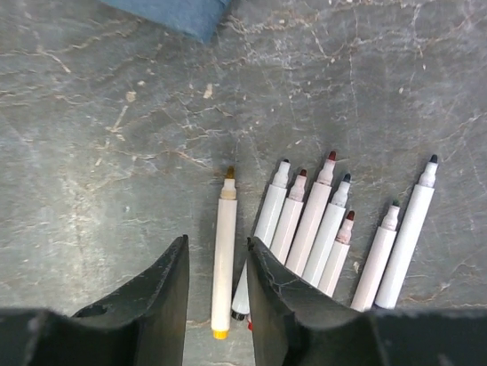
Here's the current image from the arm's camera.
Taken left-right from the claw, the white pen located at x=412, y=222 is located 9.9 cm to the right.
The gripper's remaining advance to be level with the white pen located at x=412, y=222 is 2.4 cm.
